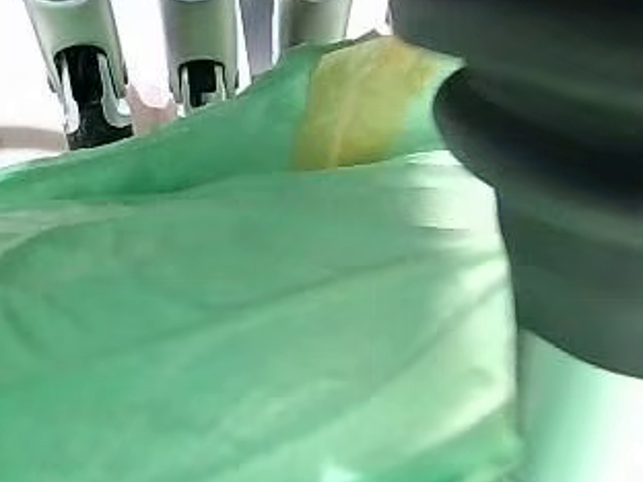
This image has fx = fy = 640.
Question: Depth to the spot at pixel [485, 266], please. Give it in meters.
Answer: The camera is 0.117 m from the spot at pixel [485, 266].

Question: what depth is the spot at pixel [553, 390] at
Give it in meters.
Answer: About 0.084 m from the camera.

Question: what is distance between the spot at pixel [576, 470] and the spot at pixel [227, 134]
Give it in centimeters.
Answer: roughly 7.9 cm

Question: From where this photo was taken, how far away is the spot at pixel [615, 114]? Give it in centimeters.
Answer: Roughly 5.8 cm from the viewpoint.

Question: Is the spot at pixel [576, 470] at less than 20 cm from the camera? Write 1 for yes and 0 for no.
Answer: 1

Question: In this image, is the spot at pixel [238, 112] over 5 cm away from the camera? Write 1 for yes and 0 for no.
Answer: 1

